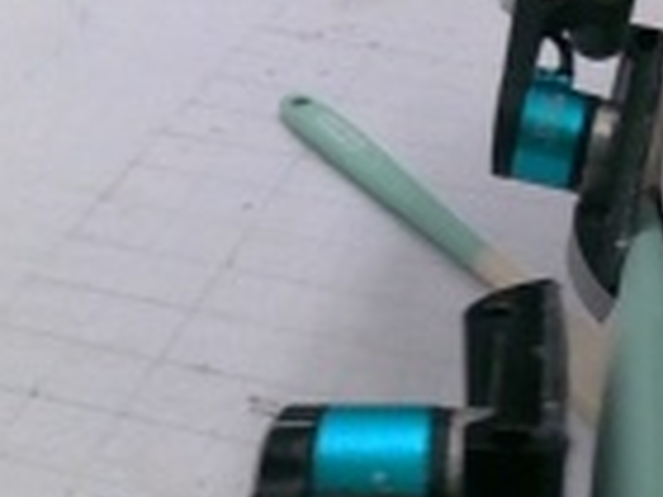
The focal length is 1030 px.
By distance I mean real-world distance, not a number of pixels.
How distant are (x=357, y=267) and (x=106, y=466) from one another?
0.090 m

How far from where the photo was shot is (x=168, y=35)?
1.348ft

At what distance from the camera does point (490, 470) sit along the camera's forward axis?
0.076m

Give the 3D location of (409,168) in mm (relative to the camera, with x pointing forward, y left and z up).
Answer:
(337, -27, 26)

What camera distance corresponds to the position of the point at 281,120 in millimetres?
357

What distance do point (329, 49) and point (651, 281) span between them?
1.011ft

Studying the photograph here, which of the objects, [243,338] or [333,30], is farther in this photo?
[333,30]

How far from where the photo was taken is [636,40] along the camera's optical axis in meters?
0.149

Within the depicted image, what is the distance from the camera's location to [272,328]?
27.9 centimetres

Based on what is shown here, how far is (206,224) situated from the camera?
316 mm

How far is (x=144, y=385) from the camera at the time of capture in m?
0.265

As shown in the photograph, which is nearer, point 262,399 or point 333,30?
point 262,399

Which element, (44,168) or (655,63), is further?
(44,168)

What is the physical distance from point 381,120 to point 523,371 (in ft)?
0.917

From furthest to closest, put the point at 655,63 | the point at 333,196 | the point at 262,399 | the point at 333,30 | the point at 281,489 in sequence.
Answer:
the point at 333,30 > the point at 333,196 > the point at 262,399 > the point at 655,63 > the point at 281,489

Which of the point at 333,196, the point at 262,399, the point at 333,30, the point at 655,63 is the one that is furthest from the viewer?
the point at 333,30

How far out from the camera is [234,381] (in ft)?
0.868

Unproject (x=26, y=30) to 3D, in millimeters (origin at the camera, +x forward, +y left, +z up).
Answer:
(414, 110, 80)

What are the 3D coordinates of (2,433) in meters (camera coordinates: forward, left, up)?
(0.255, 0.075, -0.044)

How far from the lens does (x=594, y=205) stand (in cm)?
14.6

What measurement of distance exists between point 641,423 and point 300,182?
25.2cm

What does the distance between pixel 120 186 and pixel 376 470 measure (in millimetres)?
262

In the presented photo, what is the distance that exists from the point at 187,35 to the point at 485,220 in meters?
0.157
